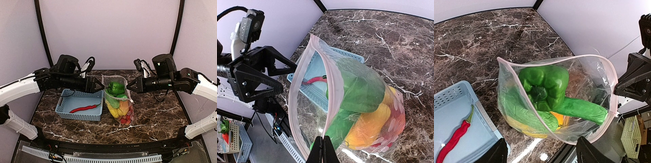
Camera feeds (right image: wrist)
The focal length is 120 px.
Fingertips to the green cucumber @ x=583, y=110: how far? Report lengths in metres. 0.107 m
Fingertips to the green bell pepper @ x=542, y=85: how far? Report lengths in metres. 0.075 m
